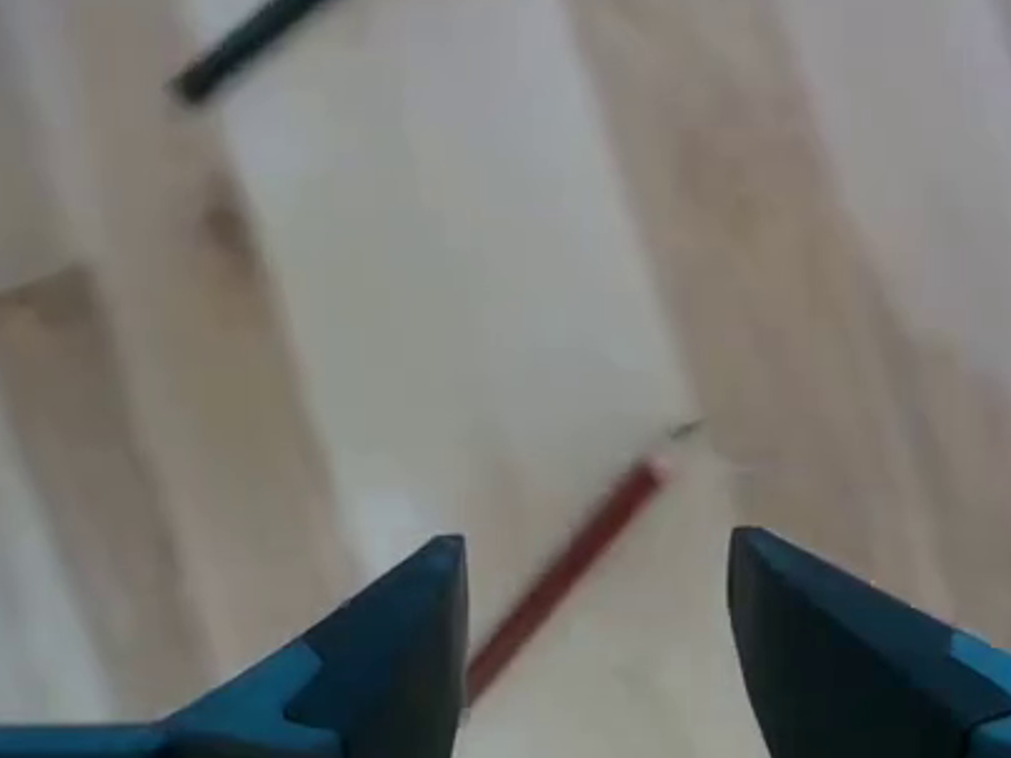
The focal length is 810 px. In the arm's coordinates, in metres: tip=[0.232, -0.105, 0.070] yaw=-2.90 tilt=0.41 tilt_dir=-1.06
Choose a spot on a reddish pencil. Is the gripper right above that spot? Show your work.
Reddish pencil: at (571, 569)
Where the gripper would land: (603, 519)
Offset right in the image ≈ -0.007 m
Offset up in the image ≈ -0.013 m
Image right, in the arm's axes = (cos(yaw), sin(yaw)) = (cos(-2.90), sin(-2.90)) = (-0.971, -0.239)
Image up, in the arm's axes = (-sin(yaw), cos(yaw)) = (0.239, -0.971)
Move = offset right · image right + offset up · image up = -0.007 · (-0.971, -0.239) + (-0.013) · (0.239, -0.971) = (0.004, 0.014) m
Target = tip + move = (0.232, -0.105) + (0.004, 0.014) = (0.236, -0.091) m
Distance to move = √(0.004² + 0.014²) = 0.015 m
Lined up (within 0.02 m)? 0.015 < 0.02, so yes
